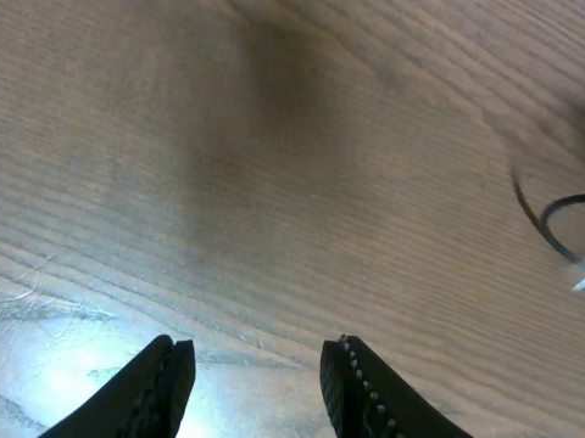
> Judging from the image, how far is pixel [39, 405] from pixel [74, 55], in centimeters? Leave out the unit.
18.5
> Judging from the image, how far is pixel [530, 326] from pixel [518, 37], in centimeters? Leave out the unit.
19.8
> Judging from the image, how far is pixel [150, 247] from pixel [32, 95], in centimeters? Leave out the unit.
10.0
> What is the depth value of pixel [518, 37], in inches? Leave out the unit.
11.1
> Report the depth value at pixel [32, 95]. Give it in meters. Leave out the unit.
0.194
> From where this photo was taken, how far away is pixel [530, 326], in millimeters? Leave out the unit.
281
